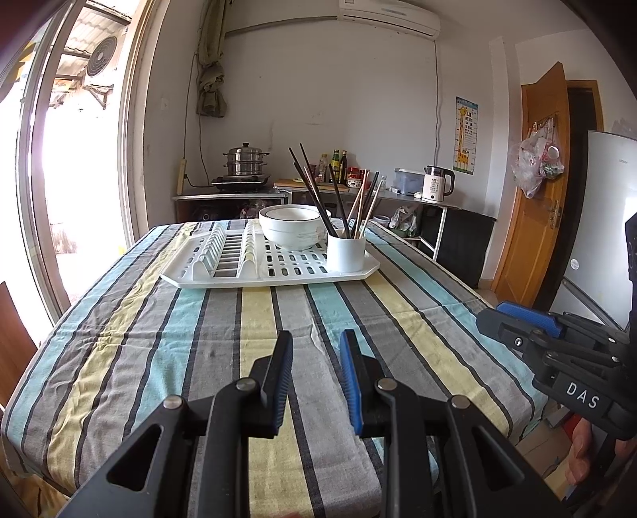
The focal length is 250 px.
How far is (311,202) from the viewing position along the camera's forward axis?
1.695m

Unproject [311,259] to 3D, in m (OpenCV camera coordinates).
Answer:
(-0.006, -0.029, 0.484)

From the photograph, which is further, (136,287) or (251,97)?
(251,97)

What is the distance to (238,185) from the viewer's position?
52.77 inches

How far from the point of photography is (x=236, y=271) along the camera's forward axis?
411 mm

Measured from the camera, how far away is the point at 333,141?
64.18 inches

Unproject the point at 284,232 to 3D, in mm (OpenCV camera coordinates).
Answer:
(-59, -81, 466)

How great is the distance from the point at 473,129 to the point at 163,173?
7.841 feet

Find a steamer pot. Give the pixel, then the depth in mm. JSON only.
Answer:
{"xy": [244, 161], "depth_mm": 1390}

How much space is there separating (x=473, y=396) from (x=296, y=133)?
72.99 inches

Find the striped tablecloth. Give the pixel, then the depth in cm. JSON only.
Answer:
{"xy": [255, 319], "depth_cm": 30.8}

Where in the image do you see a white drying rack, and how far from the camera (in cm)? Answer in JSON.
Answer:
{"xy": [223, 277], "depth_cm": 38.0}

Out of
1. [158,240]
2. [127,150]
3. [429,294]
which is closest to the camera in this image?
[429,294]

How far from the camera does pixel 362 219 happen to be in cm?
45.2

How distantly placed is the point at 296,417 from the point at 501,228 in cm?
230.3

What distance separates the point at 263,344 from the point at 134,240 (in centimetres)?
127.8

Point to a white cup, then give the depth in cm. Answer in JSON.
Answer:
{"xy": [345, 252], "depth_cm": 41.1}

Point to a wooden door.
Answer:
(525,240)

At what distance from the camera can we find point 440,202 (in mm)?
1371

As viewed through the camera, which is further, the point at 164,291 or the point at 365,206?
the point at 365,206

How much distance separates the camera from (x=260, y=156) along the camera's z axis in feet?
4.711

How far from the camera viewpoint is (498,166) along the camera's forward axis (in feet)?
5.030
